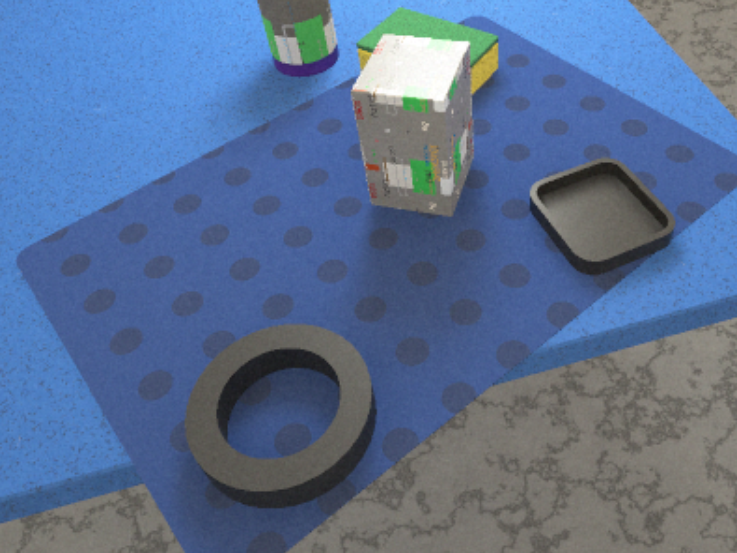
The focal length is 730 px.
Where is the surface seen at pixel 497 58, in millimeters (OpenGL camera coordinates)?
(123, 207, -676)

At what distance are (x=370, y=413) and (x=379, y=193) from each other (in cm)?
19.6

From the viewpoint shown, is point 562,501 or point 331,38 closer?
point 331,38

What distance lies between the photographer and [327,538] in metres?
1.325

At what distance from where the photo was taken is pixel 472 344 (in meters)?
0.494

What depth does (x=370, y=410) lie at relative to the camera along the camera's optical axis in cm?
44.9

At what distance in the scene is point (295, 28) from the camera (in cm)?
67.9

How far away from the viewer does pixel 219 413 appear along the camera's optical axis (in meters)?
0.467

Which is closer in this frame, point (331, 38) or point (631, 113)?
point (631, 113)

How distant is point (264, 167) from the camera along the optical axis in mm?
639

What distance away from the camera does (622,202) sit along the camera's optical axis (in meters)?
0.553

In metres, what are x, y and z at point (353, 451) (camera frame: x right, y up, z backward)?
(-0.008, -0.102, -0.439)

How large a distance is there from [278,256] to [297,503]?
0.197 metres

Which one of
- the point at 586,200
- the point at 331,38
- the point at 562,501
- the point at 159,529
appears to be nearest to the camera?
the point at 586,200

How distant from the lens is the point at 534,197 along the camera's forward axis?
0.552m

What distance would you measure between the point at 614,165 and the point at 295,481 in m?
0.341

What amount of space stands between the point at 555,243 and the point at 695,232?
0.106m
